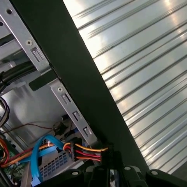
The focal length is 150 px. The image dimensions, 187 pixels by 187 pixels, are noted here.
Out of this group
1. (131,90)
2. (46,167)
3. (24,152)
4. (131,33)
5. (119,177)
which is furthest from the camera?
(131,90)

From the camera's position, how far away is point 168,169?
480 millimetres

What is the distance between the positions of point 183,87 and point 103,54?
258 mm

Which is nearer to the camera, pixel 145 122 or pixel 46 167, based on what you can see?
pixel 46 167

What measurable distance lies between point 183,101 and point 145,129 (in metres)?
0.147

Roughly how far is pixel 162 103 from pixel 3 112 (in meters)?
0.379

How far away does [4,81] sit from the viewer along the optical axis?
16.2 centimetres

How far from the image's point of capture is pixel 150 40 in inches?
14.06

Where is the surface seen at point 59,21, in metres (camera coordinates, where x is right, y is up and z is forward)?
(-0.029, 0.060, 0.131)

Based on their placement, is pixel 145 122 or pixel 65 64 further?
pixel 145 122

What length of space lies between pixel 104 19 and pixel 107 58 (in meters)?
0.080

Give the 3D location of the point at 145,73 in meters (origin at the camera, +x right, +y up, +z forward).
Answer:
(0.128, 0.051, 0.374)

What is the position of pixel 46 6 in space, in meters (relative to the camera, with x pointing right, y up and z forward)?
(-0.037, 0.070, 0.126)

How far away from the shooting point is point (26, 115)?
1.029 feet

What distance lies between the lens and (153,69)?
1.241ft

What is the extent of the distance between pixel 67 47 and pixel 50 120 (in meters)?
0.224

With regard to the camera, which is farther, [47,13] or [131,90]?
[131,90]

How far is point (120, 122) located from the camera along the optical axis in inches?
6.78

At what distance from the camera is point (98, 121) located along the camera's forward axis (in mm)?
165

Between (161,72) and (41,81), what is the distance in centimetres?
33.3

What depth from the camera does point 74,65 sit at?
5.66 inches

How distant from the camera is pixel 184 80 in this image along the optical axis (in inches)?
16.42

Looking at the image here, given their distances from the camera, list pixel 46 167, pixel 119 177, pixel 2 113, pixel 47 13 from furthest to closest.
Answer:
pixel 2 113 → pixel 46 167 → pixel 47 13 → pixel 119 177
